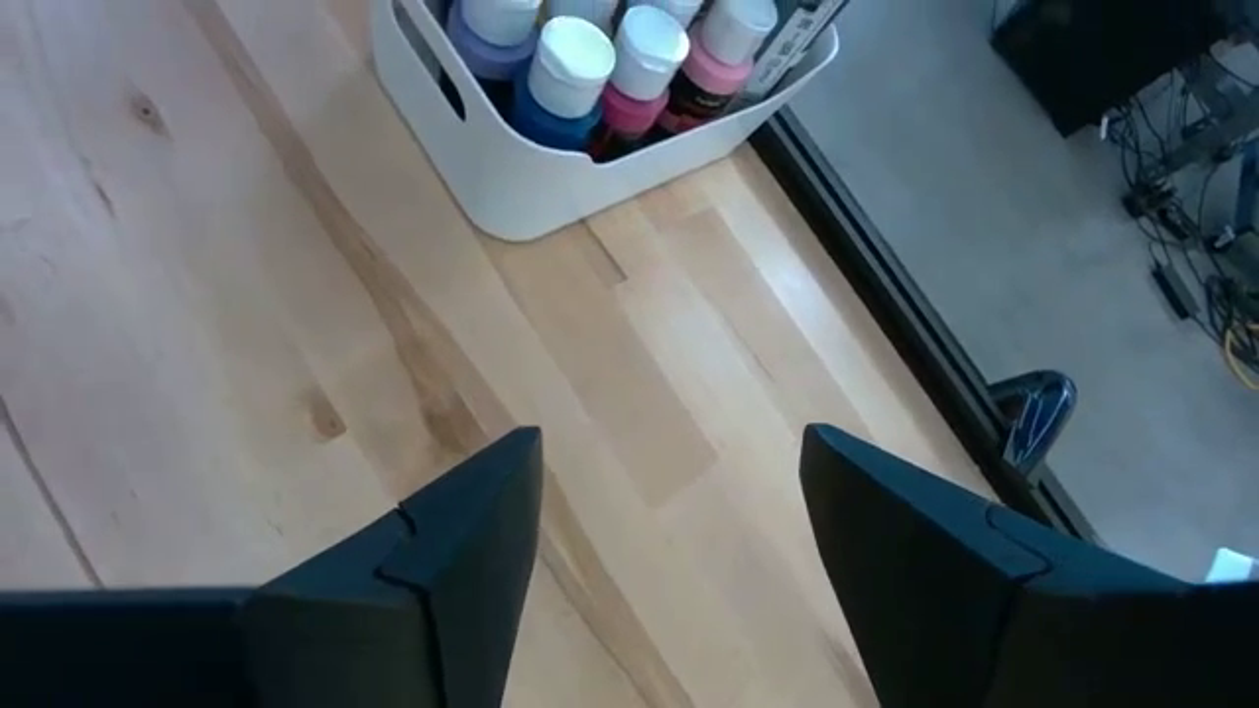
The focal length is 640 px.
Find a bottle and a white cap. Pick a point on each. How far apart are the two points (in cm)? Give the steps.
Bottle: pixel (654, 42), depth ~ 23.2 cm
White cap: pixel (575, 59), depth ~ 21.4 cm
Difference across the image ~ 3.1 cm
Depth difference = 23.2 - 21.4 = 1.8 cm
Straight-line distance = sqrt(difference across the image**2 + depth difference**2) = sqrt(3.1**2 + 1.8**2) = 3.6 cm
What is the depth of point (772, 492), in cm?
30.5
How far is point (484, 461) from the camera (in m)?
0.089
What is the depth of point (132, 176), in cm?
24.7
